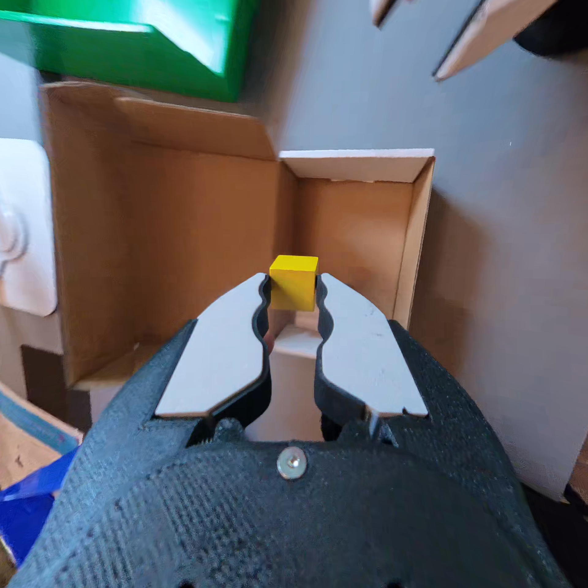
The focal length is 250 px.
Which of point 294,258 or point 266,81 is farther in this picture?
point 266,81

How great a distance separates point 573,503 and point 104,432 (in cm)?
39.2

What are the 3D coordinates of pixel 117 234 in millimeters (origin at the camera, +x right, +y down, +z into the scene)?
(-116, -40, 163)

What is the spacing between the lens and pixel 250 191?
184mm

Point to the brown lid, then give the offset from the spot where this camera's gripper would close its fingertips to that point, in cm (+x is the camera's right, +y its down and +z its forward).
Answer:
(159, 222), offset (-9.6, -4.2, 3.2)

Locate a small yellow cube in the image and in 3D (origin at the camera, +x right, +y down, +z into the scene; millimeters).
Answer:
[292,288], at (-1, -3, 134)

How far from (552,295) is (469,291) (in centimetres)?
5.8

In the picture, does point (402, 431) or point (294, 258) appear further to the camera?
point (294, 258)

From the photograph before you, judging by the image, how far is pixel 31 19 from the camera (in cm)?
16.1

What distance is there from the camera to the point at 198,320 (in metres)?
0.093

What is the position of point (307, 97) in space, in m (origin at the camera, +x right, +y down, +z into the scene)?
(0.012, -0.175, 0.220)

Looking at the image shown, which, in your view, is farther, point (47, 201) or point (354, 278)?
point (47, 201)

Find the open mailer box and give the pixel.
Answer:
[410,242]

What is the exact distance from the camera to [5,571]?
7.215ft

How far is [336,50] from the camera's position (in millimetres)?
208

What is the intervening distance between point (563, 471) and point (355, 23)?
42.2 centimetres

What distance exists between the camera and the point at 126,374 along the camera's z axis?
0.159m

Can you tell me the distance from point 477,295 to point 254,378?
8.69 inches

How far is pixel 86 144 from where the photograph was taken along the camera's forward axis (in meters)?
0.136

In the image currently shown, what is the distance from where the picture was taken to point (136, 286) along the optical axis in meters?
0.181
